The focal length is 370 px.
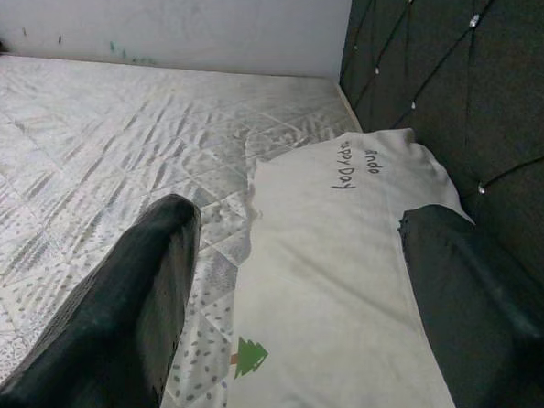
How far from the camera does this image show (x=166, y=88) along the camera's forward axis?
1.21 m

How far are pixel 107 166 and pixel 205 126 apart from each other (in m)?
0.29

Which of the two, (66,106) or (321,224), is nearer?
(321,224)

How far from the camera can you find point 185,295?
9.3 centimetres

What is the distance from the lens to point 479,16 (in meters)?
0.53

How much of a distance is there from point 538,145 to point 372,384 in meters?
0.31

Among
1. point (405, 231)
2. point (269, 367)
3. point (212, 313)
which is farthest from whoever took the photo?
point (212, 313)

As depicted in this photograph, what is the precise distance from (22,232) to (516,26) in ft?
2.58

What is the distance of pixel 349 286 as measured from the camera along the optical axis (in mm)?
379

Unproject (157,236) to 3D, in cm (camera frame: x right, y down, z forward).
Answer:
(-2.3, 0.7, 7.5)

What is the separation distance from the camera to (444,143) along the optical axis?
60.4cm

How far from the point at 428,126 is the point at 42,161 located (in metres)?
0.79

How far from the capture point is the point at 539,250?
0.40 m

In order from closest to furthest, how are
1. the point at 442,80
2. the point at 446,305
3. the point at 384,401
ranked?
the point at 446,305 → the point at 384,401 → the point at 442,80

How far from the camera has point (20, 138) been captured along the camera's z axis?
2.891ft

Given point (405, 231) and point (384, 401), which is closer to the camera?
point (405, 231)

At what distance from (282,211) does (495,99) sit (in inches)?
12.41

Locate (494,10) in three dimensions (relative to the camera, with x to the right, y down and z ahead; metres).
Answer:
(0.297, -0.259, 0.497)

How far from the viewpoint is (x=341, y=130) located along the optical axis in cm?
104.4

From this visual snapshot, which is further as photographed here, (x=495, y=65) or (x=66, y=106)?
(x=66, y=106)

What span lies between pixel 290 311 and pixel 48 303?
0.36 meters

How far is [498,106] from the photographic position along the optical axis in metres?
0.48

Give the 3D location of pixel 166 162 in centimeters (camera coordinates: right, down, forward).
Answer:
(-23.9, -9.4, 84.3)
